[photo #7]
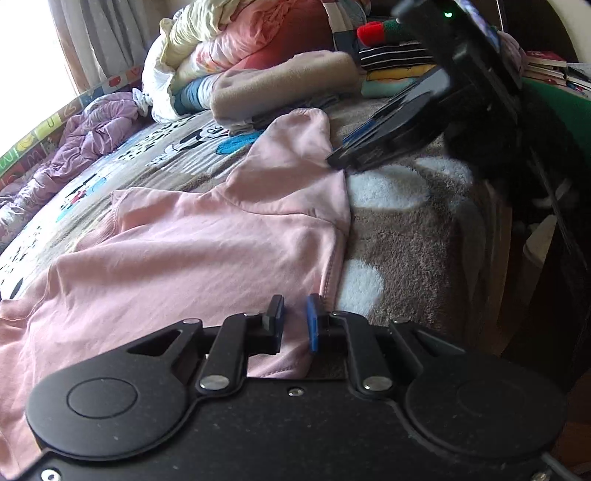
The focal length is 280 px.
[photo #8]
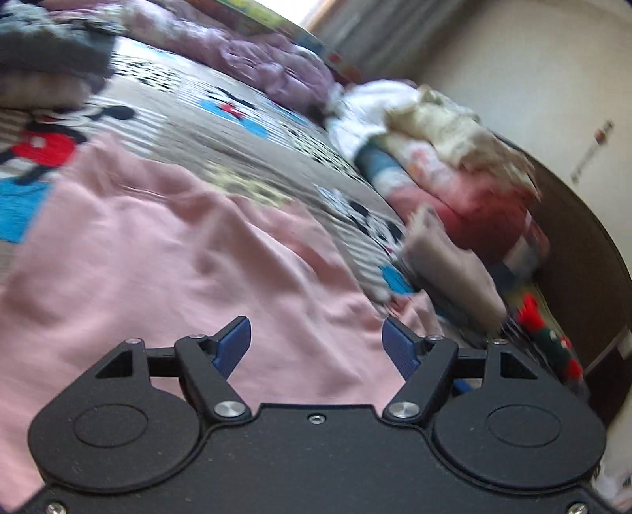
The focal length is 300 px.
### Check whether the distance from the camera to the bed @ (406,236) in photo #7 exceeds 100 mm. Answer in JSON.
{"estimate": true}

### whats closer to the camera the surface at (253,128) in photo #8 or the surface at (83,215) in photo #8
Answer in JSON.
{"estimate": "surface at (83,215) in photo #8"}

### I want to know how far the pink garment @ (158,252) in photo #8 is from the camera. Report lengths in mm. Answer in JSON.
{"estimate_mm": 197}

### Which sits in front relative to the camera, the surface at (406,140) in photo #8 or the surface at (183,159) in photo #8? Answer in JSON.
{"estimate": "surface at (183,159) in photo #8"}

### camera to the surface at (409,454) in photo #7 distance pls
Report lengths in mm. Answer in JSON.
{"estimate_mm": 37}

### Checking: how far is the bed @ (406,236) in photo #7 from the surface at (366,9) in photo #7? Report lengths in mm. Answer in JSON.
{"estimate_mm": 802}

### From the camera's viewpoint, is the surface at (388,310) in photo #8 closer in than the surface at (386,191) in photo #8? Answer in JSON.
{"estimate": true}

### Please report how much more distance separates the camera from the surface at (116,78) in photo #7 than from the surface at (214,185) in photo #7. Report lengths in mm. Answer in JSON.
{"estimate_mm": 950}

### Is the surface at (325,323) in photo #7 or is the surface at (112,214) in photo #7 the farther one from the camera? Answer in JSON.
{"estimate": "surface at (112,214) in photo #7"}

